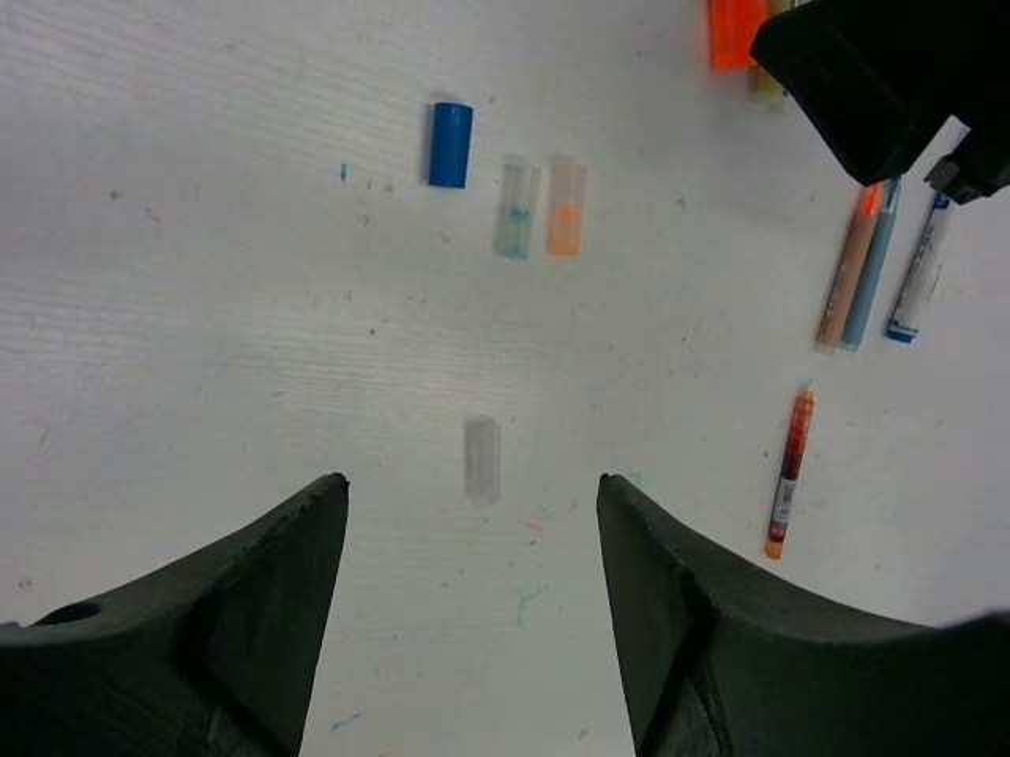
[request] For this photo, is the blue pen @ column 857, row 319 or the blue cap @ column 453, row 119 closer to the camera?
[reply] the blue cap
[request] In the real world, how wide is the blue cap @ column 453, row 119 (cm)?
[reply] 1.5 cm
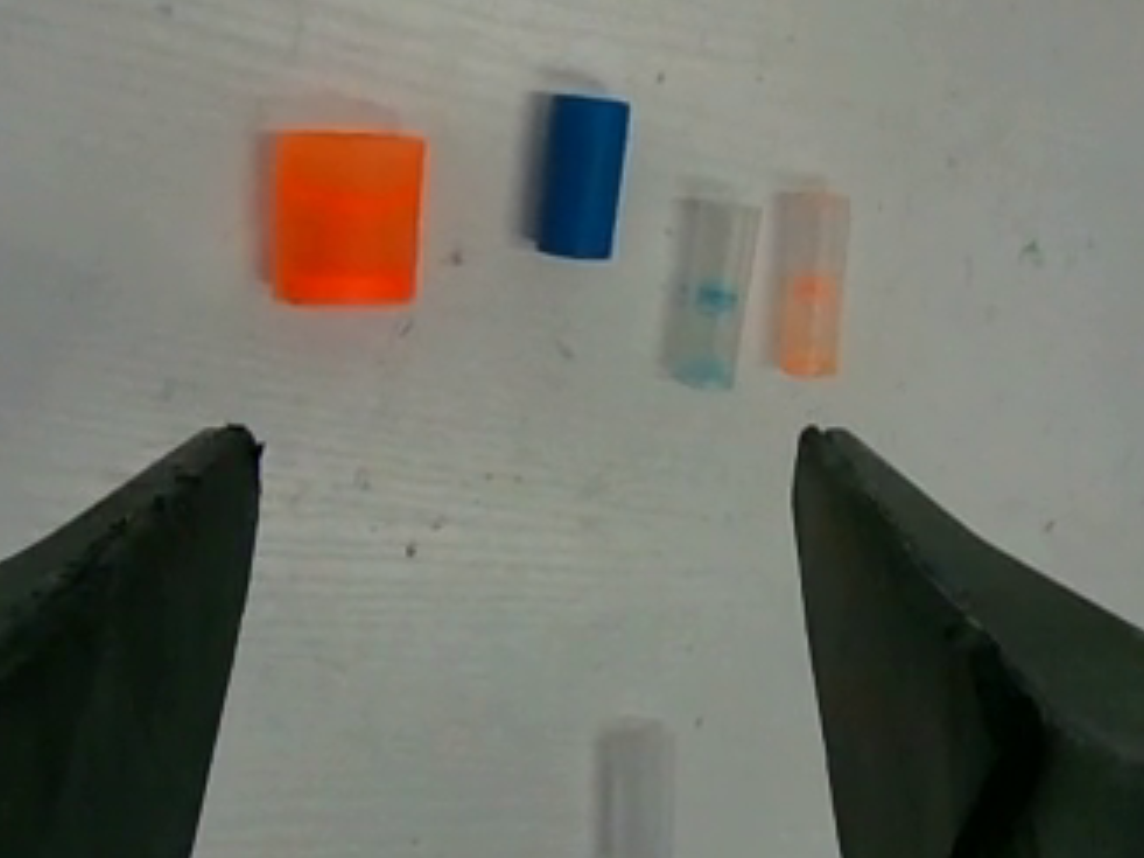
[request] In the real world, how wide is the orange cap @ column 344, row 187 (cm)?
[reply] 2.6 cm
